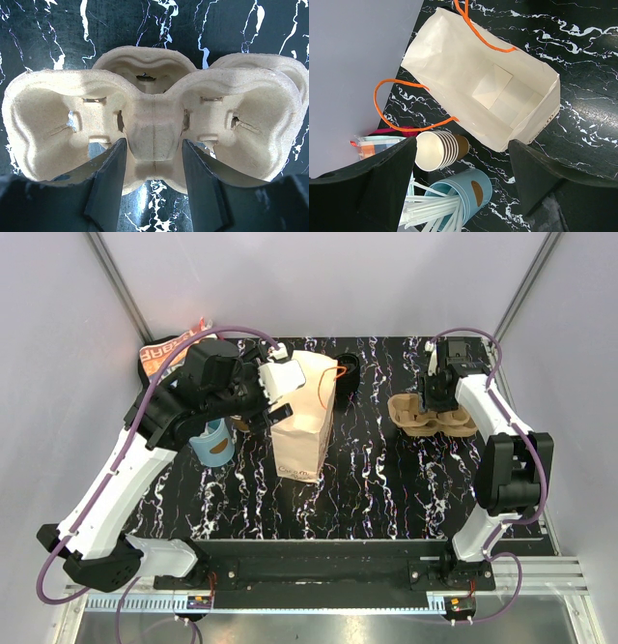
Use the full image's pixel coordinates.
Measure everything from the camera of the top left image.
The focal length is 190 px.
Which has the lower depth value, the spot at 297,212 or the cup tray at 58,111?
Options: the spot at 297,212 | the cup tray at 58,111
the spot at 297,212
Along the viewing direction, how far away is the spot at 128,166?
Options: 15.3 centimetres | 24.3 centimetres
15.3 centimetres
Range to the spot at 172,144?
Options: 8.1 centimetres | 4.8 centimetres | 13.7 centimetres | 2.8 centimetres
13.7 centimetres
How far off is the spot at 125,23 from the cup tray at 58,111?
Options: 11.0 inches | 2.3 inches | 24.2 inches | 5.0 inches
5.0 inches
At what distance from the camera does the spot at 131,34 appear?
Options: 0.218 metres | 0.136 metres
0.218 metres
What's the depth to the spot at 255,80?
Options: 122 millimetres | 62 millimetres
122 millimetres
